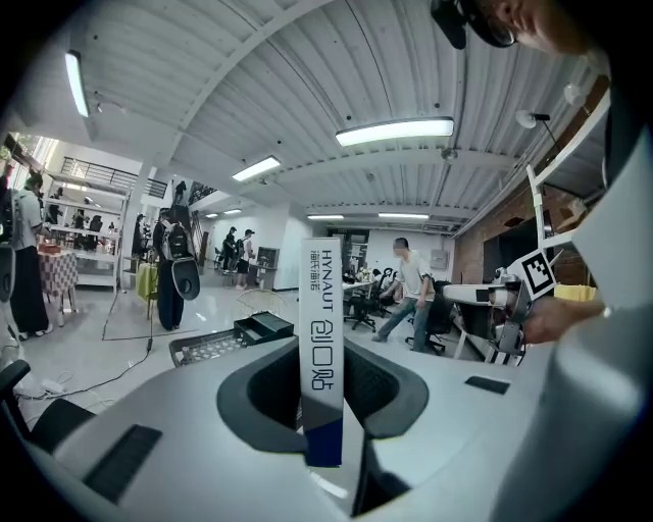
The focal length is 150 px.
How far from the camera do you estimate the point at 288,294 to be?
14.732 feet

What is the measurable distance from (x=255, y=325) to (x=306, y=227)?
4645mm

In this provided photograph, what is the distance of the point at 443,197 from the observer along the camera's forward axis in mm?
2761

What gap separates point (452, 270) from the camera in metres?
4.19

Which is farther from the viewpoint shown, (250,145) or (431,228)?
(431,228)

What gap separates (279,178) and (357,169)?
5.435 feet

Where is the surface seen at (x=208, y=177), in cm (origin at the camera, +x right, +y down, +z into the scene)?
(-291.6, -211.4, 308.4)

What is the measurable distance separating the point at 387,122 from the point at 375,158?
0.95 m

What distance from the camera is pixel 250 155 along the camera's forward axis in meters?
2.40

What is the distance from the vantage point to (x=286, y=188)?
3705 millimetres

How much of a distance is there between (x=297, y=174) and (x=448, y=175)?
280.7 centimetres

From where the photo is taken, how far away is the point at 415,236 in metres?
4.76

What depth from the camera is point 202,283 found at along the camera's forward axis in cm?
345.4

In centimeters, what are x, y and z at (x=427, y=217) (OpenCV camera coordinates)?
(240.0, -100.7, 310.8)

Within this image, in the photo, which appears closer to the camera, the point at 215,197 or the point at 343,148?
the point at 343,148

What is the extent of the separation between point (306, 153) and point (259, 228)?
329.6 cm

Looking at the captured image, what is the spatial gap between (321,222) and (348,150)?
11.770ft

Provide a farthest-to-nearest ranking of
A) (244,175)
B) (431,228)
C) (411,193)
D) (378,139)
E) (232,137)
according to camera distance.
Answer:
(431,228)
(411,193)
(244,175)
(232,137)
(378,139)

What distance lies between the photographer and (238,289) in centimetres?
389.2

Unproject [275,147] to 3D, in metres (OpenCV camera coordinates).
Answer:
(-0.795, -1.906, 2.168)

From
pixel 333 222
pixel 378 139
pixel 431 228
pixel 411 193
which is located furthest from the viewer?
pixel 333 222

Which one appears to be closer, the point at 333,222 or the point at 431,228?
the point at 431,228

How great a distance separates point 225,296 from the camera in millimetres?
3156
